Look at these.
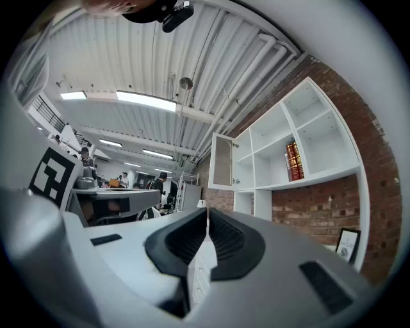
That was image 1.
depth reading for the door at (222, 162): 3 ft
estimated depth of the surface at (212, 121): 7 ft
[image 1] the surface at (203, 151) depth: 10 ft
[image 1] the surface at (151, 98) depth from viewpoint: 4 ft
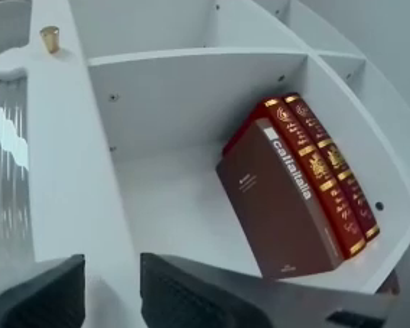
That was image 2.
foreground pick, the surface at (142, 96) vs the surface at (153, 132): The surface at (142, 96)
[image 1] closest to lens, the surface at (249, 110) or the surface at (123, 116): The surface at (249, 110)
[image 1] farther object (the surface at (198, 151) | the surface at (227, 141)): The surface at (198, 151)
